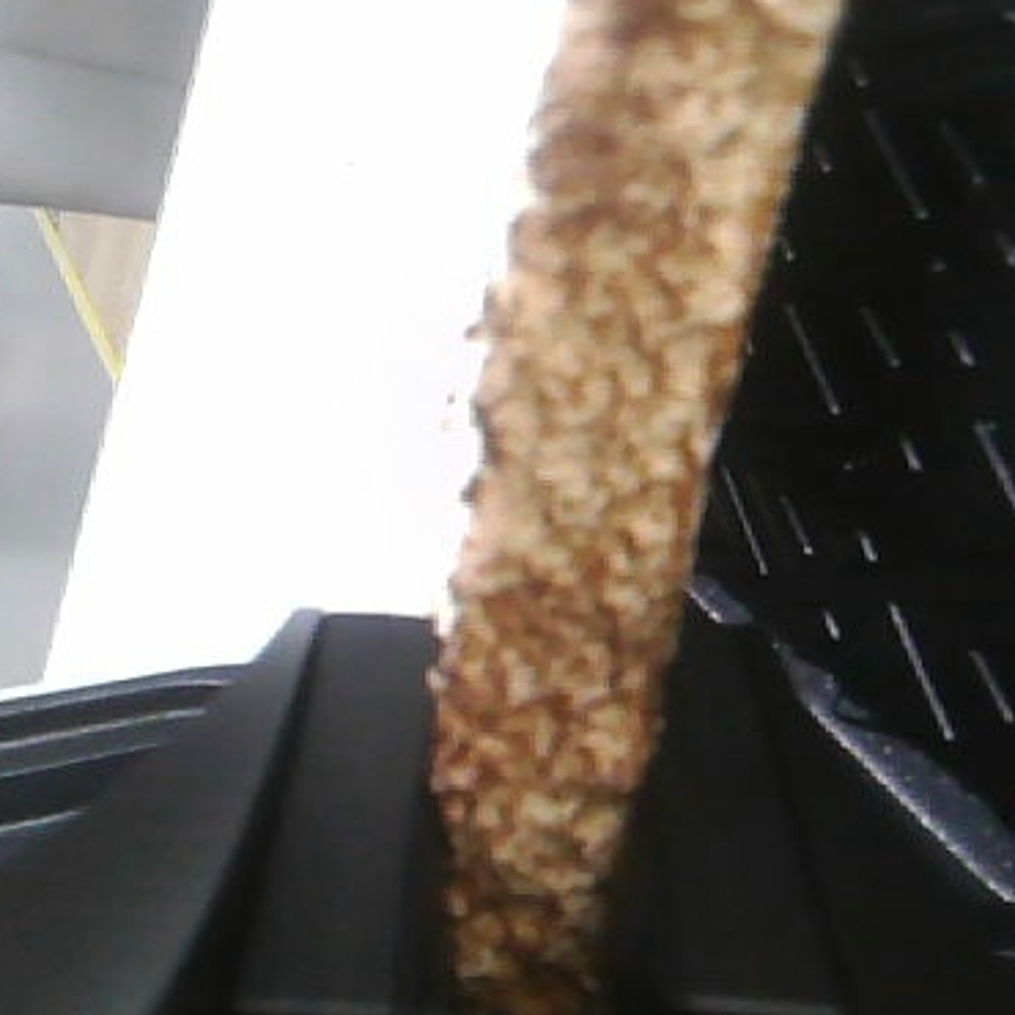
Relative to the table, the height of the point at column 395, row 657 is 12.4 cm.
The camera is 17.4 cm above the table.
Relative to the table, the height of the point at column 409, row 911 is 13.4 cm.
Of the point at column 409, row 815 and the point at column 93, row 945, the point at column 409, row 815 is lower.
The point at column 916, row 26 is 4.6 cm above the table.
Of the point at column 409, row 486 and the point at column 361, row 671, the point at column 409, row 486 is lower.
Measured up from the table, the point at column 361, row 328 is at 0.0 cm.
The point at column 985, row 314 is 4.5 cm above the table.
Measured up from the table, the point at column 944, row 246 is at 4.6 cm.
